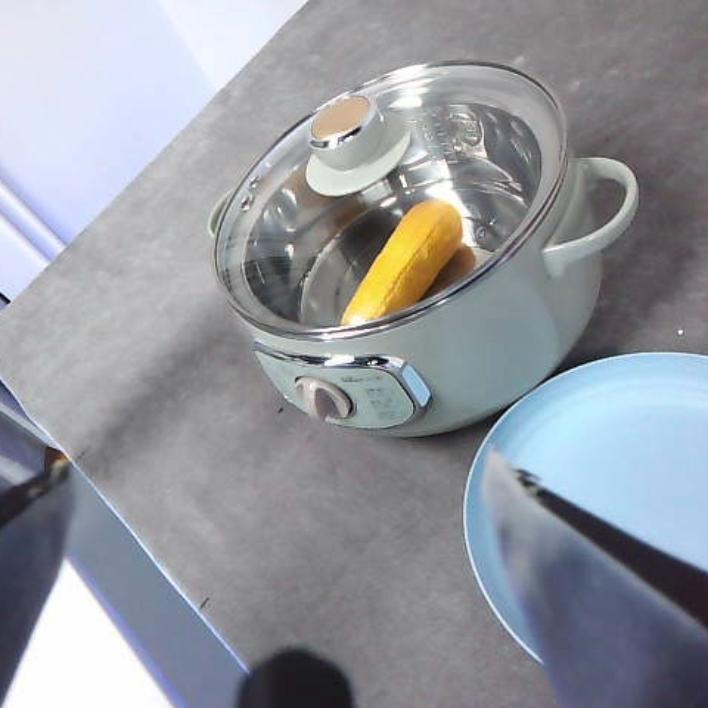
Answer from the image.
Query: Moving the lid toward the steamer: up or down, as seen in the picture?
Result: down
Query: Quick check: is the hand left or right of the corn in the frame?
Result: left
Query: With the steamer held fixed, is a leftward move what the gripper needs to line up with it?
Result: nope
